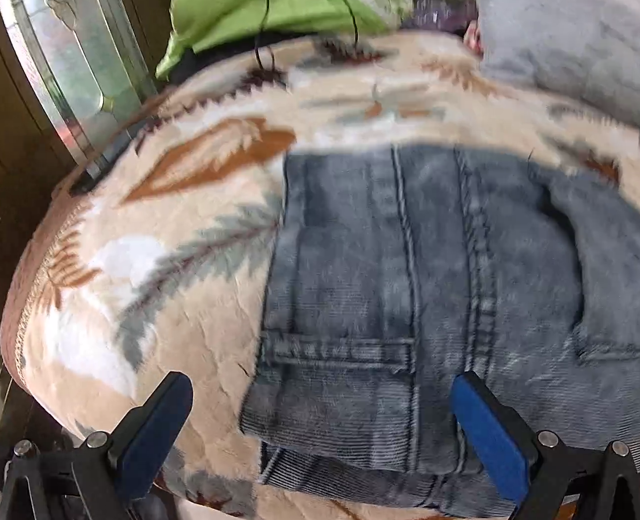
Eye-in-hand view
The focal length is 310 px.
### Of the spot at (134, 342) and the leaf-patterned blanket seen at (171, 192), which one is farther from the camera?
leaf-patterned blanket seen at (171, 192)

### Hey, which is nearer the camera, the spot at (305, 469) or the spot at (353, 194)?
spot at (305, 469)

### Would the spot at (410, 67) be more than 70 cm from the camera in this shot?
no

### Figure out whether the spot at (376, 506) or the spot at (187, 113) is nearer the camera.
spot at (376, 506)

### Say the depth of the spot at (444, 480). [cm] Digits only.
9.2

